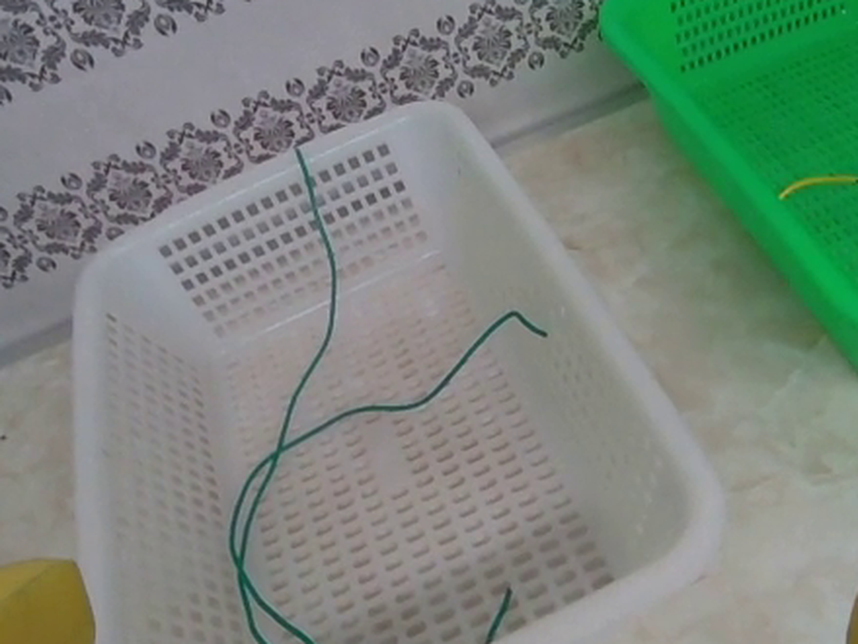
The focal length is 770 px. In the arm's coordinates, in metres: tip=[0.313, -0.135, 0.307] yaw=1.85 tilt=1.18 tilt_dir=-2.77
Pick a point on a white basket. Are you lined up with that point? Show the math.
White basket: at (556, 483)
Spot straight below the gripper: below the picture
Gap right in the picture ≈ -0.014 m
Gap up in the picture ≈ 0.172 m
Picture right, in the arm's axes = (cos(yaw), sin(yaw)) = (cos(1.85), sin(1.85)) = (-0.276, 0.961)
Picture up, in the arm's axes = (-sin(yaw), cos(yaw)) = (-0.961, -0.276)
Move = gap right * picture right + gap up * picture up = -0.014 * (-0.276, 0.961) + 0.172 * (-0.961, -0.276) = (-0.161, -0.061) m
New position = tip + move = (0.313, -0.135) + (-0.161, -0.061) = (0.152, -0.196) m
Distance to move = sqrt((-0.161)^2 + (-0.061)^2) = 0.172 m
Lined up (within 0.02 m)? 0.172 >= 0.02, so no
